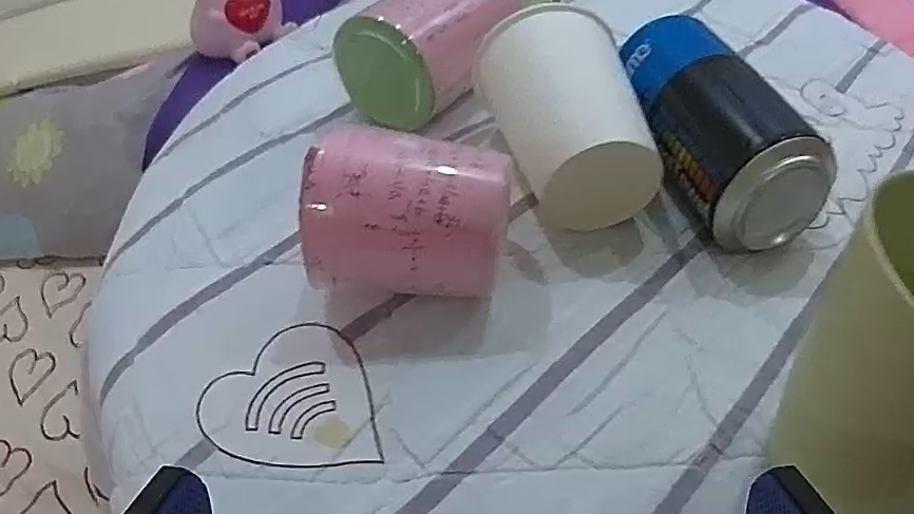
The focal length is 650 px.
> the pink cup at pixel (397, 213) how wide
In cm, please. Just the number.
7.0
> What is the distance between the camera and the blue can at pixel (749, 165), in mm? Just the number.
230
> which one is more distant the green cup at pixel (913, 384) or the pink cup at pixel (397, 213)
pink cup
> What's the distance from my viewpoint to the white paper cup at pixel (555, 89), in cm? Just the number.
25.5
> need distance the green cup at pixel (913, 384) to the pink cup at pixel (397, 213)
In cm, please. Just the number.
16.1
